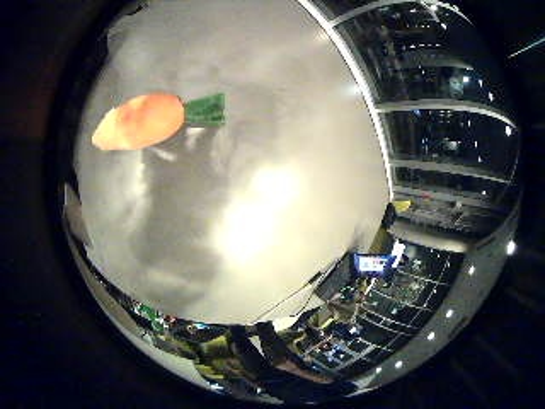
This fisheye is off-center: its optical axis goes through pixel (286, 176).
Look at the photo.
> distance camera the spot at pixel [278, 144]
about 24.4 centimeters
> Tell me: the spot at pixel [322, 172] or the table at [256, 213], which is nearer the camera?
the table at [256, 213]
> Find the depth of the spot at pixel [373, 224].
about 73.9 centimeters
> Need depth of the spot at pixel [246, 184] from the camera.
about 21.4 centimeters
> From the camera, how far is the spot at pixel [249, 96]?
about 19.7 centimeters
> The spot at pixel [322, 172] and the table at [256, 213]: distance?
about 20.0 centimeters
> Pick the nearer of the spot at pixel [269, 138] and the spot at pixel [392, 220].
the spot at pixel [269, 138]
